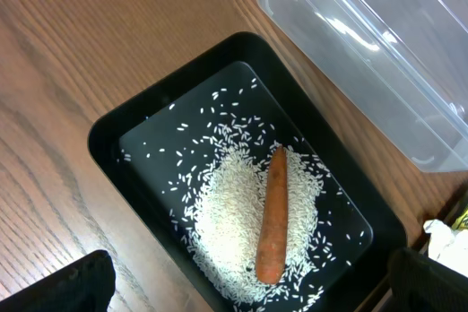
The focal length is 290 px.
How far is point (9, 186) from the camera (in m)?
0.249
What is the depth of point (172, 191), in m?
0.276
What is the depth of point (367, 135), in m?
0.337
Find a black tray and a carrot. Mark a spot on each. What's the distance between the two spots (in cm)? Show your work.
Black tray: at (242, 59), depth ~ 30.3 cm
Carrot: at (272, 246), depth ~ 26.4 cm
Difference across the image ~ 18.5 cm
Depth difference = 30.3 - 26.4 = 3.9 cm
Total distance = sqrt(difference across the image**2 + depth difference**2) = sqrt(18.5**2 + 3.9**2) = 18.9 cm
